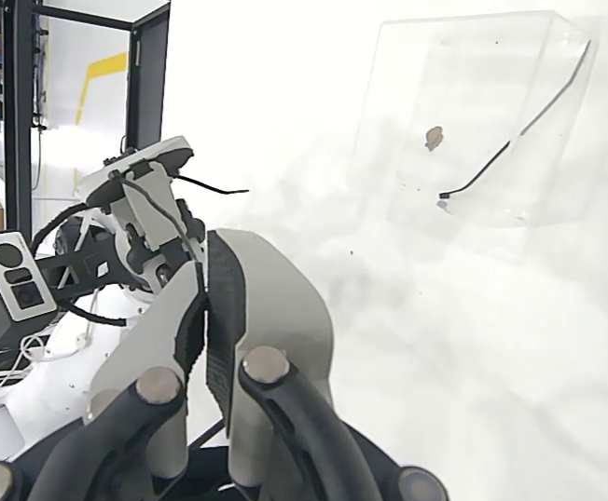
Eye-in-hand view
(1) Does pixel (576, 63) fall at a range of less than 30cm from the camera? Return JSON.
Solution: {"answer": true}
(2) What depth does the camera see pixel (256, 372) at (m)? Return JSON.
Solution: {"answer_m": 0.081}
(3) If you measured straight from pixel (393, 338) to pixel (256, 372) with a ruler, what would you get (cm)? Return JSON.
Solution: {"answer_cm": 25.0}
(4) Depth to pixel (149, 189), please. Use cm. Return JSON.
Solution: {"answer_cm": 20.6}
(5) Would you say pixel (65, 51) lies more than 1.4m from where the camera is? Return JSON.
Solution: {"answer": true}
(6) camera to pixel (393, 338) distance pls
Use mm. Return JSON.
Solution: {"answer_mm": 319}
